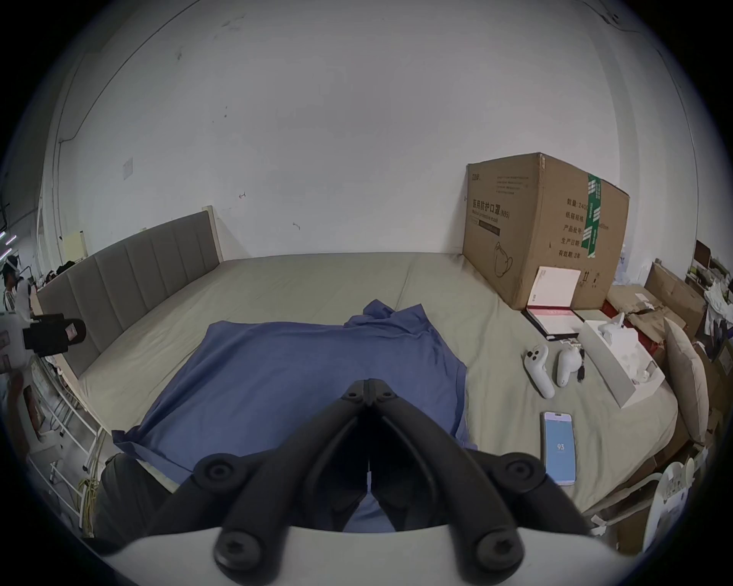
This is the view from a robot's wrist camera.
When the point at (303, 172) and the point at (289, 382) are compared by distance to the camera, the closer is the point at (289, 382).
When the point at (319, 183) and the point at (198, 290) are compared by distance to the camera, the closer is the point at (198, 290).
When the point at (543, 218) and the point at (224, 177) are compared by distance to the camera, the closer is the point at (543, 218).
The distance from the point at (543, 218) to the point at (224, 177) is 1.536 m.
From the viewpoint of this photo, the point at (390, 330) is 0.511 m away.
